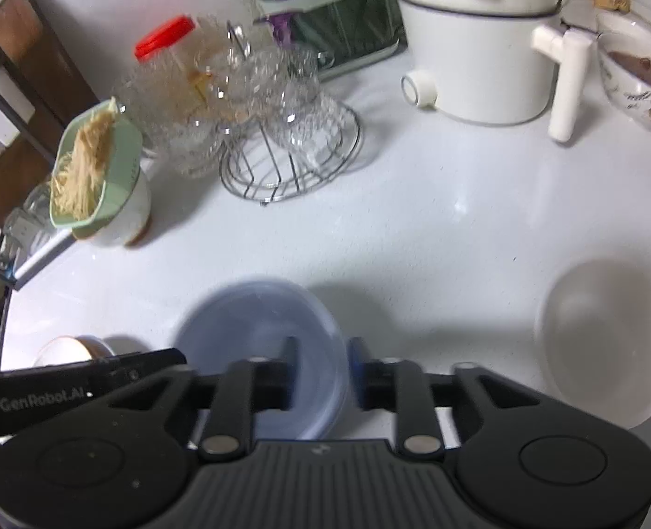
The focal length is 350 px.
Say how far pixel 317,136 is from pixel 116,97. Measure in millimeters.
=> That's roughly 217 mm.
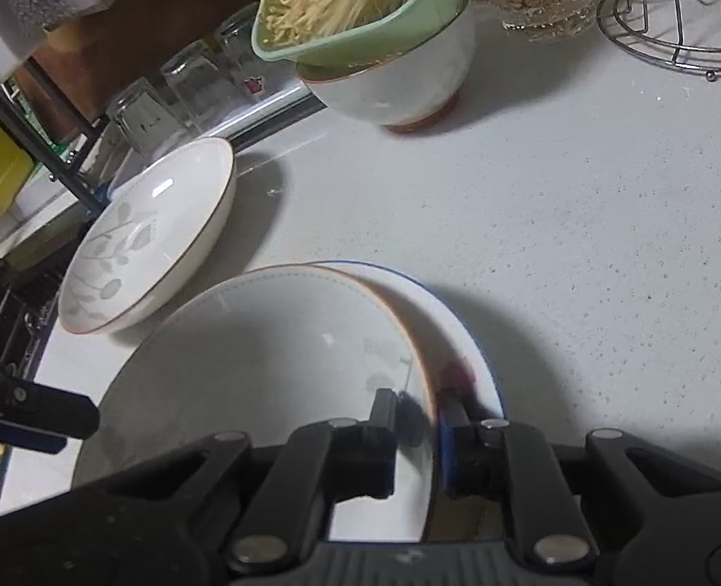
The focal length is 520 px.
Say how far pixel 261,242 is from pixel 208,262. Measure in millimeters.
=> That's roughly 47 mm.
